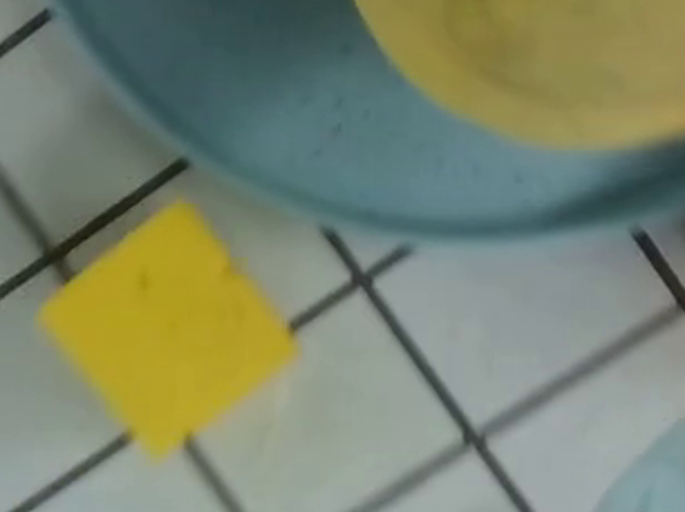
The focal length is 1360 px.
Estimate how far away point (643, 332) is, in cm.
28.2
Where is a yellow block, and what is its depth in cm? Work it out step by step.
Pixel: (164, 323)
Edge pixels: (108, 254), (227, 405)
Span in the image = sqrt((227 - 108)**2 + (405 - 254)**2) = 192 px
Real span ~ 3.6 cm
Depth = focal length * real span / span in the image = 1360 * 3.6 / 192 = 25.5 cm
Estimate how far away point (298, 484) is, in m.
0.289
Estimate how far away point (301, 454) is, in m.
0.289
